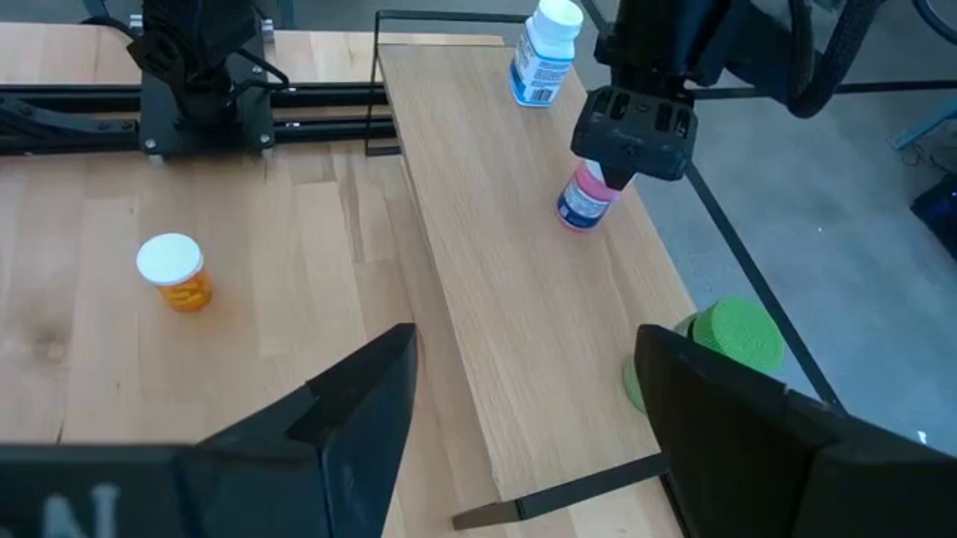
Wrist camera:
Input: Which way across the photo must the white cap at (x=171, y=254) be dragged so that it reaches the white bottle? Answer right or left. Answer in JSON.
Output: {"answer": "right"}
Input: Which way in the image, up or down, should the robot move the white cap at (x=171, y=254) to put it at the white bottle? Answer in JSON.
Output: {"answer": "up"}
